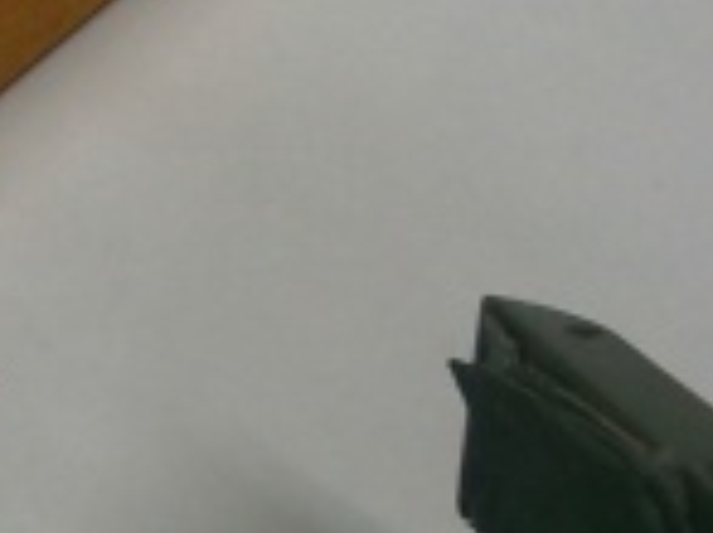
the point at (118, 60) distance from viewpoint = 0.17 metres
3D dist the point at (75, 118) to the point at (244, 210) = 0.03 metres
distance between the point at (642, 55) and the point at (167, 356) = 0.09 metres
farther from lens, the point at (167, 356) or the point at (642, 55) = The point at (642, 55)
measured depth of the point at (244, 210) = 0.16 metres
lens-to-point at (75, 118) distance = 0.16 metres
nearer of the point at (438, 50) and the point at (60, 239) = The point at (60, 239)
